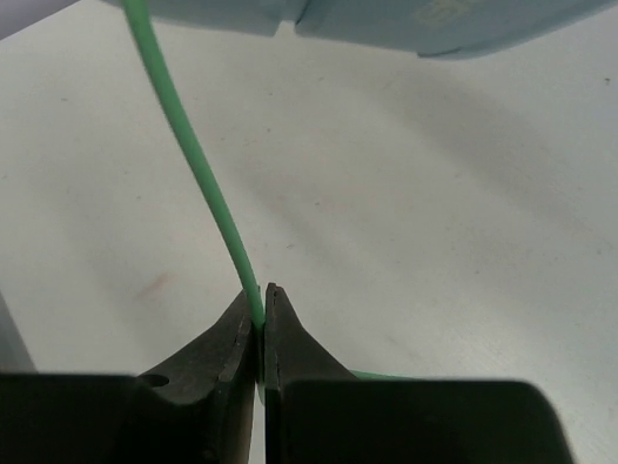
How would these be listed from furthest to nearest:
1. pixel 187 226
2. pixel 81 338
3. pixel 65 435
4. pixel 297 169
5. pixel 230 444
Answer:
pixel 297 169
pixel 187 226
pixel 81 338
pixel 230 444
pixel 65 435

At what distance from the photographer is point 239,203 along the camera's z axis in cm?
38.4

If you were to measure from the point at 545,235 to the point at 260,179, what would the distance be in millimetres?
229

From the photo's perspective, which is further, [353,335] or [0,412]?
[353,335]

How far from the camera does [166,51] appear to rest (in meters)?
0.50

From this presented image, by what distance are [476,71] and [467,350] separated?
0.28 meters

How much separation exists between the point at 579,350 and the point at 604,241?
0.299 feet

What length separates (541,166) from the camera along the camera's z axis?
0.39m

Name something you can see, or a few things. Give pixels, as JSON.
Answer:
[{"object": "thin pale-green cord", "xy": [189, 147]}]

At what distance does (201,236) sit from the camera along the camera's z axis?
0.37 meters

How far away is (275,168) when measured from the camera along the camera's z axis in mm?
402

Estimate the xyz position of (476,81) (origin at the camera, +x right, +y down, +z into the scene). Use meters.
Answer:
(0.157, -0.141, 0.444)

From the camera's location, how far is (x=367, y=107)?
43.4cm

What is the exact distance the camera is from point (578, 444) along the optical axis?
27.7 centimetres

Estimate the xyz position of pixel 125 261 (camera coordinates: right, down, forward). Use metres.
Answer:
(-0.148, 0.024, 0.360)

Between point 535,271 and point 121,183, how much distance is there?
344mm

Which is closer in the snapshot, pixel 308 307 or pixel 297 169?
pixel 308 307

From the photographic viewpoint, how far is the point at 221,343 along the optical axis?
95 millimetres
